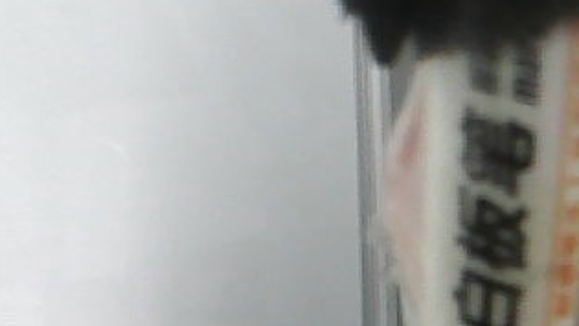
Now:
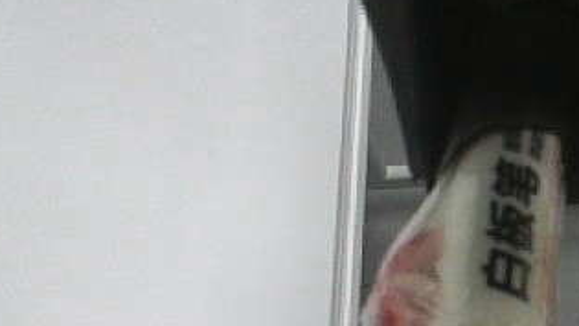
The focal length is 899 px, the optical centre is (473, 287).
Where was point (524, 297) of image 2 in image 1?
moved
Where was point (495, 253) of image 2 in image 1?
moved
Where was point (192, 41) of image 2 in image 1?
out of view
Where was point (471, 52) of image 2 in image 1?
moved
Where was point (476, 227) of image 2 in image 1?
moved
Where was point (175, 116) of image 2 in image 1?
out of view
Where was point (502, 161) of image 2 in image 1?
moved
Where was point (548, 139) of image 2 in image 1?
moved
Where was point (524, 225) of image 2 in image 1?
moved
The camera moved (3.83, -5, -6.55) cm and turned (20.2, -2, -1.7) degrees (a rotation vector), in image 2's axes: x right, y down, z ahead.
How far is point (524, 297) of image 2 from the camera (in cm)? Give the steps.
In image 1: it moved, so can't triangulate
Estimated depth ≈ 12.8 cm
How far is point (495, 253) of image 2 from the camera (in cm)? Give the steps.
In image 1: it moved, so can't triangulate
Estimated depth ≈ 13.0 cm
